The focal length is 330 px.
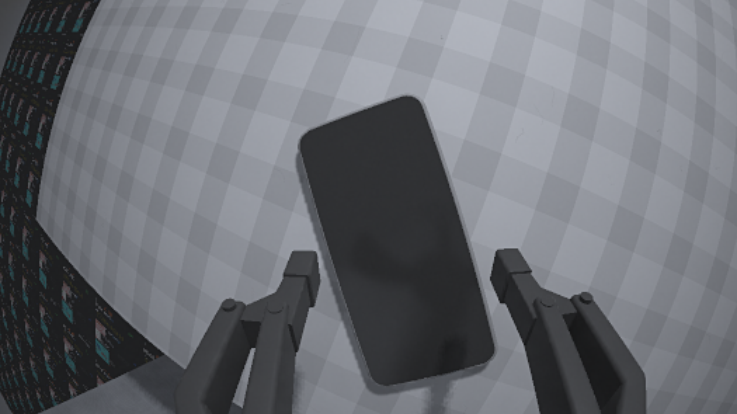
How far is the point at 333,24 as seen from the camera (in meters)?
0.180

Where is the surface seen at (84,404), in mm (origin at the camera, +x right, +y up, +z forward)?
(-515, -355, 357)

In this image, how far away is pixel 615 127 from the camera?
0.476 ft

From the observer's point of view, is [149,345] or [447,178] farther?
[149,345]

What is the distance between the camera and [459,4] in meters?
0.164

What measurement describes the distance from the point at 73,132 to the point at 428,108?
349 mm

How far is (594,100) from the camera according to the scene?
0.148 meters

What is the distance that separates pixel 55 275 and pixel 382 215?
83.08 inches

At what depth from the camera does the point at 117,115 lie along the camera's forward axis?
221 mm

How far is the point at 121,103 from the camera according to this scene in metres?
0.220

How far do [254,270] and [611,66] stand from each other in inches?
9.78

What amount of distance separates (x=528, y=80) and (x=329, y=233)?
13.7 cm

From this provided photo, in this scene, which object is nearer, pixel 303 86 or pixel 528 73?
pixel 528 73

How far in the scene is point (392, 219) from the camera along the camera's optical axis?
0.535 feet

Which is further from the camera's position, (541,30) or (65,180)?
(65,180)

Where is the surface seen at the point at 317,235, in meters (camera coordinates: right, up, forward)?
(-0.028, -0.016, 0.180)

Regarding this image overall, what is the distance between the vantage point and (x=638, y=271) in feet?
0.464
